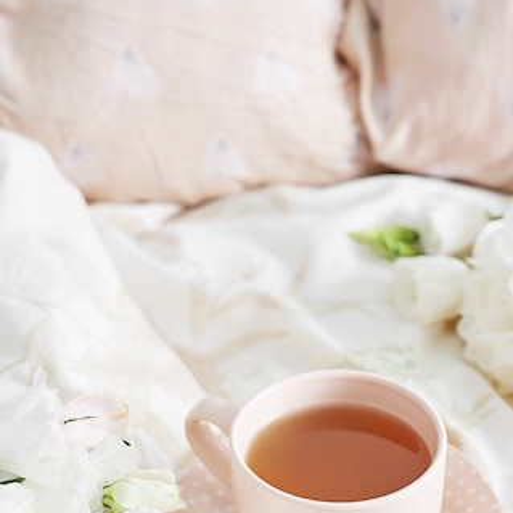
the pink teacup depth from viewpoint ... 85.1 centimeters
